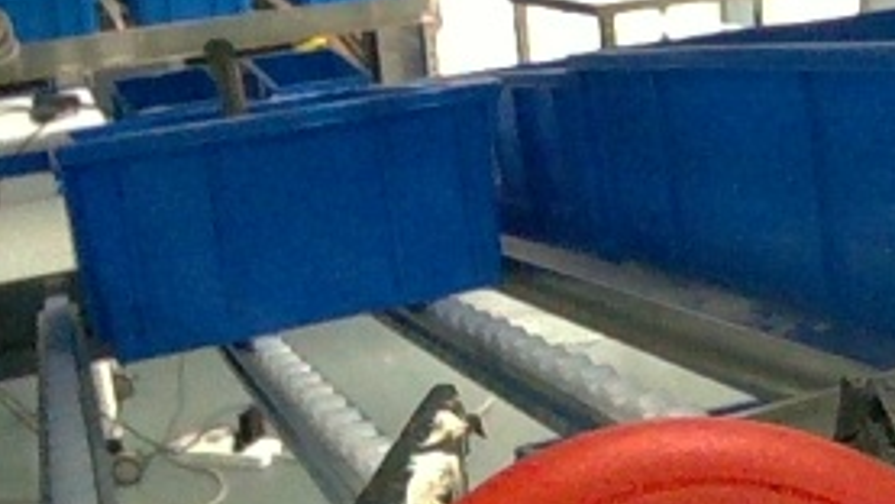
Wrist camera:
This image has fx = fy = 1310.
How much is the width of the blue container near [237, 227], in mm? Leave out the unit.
166
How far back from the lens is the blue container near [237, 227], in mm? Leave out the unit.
996
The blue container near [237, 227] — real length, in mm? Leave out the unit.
317
